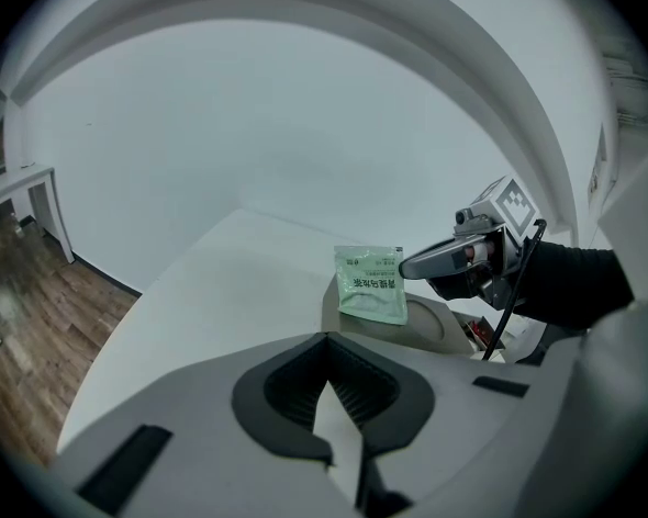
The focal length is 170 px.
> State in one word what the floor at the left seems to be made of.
Wood
> please estimate depth for the box located at column 439, row 325
Report lengths in cm. A rough figure will do. Answer in JSON.
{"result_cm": 23}
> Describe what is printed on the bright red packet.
The packet is light green rather than red, and it has dark printed characters on it.
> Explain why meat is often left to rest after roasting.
Resting lets the juices settle back into the meat, so it stays moister when it is sliced.
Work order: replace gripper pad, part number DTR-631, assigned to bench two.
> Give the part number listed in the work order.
DTR-631
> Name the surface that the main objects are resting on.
A white table
